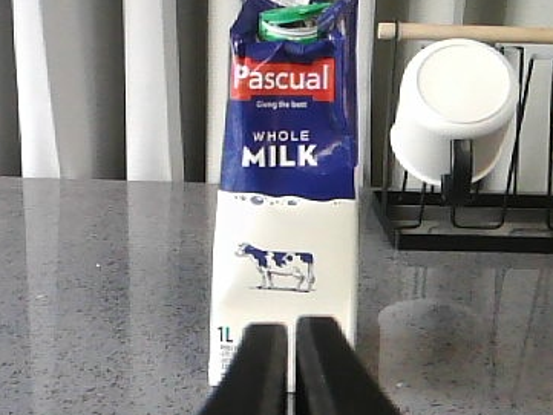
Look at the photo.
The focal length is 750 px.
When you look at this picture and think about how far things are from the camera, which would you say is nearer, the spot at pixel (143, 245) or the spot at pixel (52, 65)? the spot at pixel (143, 245)
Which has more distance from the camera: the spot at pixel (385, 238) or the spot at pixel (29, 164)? the spot at pixel (29, 164)
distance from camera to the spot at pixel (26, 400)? 15 in
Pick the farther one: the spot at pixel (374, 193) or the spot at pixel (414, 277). the spot at pixel (374, 193)
